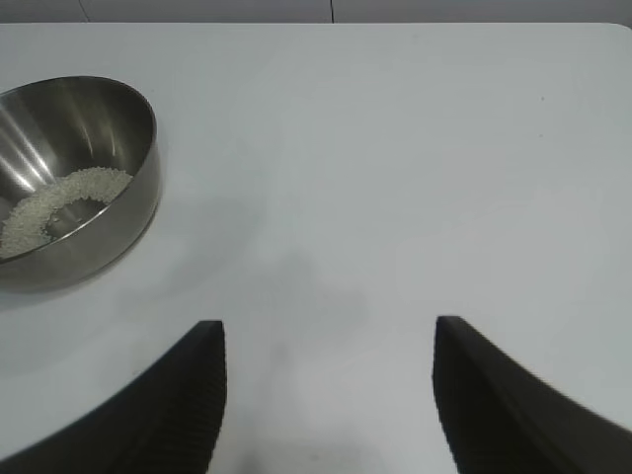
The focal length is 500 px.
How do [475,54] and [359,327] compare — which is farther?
[475,54]

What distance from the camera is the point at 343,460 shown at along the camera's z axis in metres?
0.265

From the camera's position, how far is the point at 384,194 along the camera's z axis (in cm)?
39.6

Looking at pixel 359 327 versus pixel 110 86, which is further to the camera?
pixel 110 86

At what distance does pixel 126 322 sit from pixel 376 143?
0.245 meters

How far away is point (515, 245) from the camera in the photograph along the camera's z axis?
1.159ft

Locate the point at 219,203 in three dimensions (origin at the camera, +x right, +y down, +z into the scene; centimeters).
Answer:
(-7.9, -1.7, 39.9)

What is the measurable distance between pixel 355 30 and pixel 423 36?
77 mm

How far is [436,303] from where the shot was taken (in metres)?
0.326

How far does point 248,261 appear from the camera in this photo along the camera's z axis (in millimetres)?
358

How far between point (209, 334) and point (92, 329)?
25.6 cm

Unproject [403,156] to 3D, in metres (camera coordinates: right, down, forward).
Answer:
(0.070, -0.058, 0.424)

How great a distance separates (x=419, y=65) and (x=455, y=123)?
0.101 meters

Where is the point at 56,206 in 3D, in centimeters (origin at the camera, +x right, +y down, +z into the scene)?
(-21.2, -1.5, 41.2)

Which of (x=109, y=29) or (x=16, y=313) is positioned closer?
(x=16, y=313)

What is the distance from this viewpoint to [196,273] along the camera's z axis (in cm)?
35.4

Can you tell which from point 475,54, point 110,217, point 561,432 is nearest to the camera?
point 561,432

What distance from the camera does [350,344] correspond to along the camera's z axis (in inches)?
12.20

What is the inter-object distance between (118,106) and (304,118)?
0.521 feet

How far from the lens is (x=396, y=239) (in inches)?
14.33

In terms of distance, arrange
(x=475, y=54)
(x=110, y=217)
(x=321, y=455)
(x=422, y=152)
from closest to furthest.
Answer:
(x=321, y=455) < (x=110, y=217) < (x=422, y=152) < (x=475, y=54)

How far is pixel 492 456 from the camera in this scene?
8.7cm
